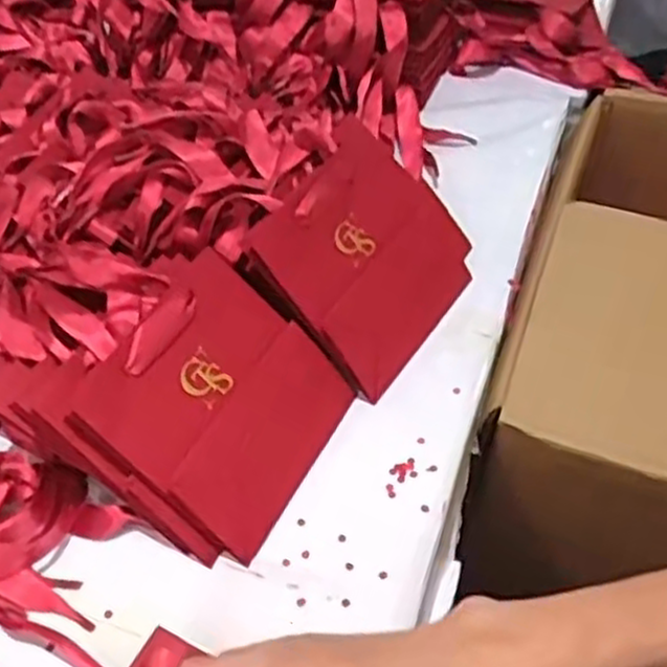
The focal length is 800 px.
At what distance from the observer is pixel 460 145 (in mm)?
707

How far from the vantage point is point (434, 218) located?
0.599 metres

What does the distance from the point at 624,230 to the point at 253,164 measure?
27.1cm

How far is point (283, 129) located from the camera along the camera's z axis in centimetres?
56.5

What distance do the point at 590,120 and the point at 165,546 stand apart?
21.16 inches

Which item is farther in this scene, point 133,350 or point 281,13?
point 281,13

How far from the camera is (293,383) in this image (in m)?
0.510

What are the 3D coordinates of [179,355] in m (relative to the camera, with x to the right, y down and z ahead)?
(-0.091, 0.013, 0.466)

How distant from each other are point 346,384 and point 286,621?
0.157 metres

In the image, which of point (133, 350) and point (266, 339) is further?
point (266, 339)

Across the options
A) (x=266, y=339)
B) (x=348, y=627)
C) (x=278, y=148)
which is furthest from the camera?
(x=278, y=148)

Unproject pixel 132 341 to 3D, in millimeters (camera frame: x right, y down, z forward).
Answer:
(-114, 5, 448)

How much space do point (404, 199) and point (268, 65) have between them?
0.215 meters

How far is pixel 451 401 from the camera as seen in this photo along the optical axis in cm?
53.3

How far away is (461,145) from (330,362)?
0.932 ft

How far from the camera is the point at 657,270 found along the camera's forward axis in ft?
1.959

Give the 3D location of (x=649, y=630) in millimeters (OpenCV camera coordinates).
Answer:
(133, 125, 337)

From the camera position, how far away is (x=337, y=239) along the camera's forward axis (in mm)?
532

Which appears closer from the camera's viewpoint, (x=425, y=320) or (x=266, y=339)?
(x=266, y=339)

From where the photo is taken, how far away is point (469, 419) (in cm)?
52.2

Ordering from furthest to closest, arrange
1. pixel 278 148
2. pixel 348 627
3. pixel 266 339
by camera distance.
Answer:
pixel 278 148 > pixel 266 339 > pixel 348 627

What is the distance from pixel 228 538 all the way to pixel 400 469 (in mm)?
116

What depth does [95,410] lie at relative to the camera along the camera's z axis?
16.75 inches
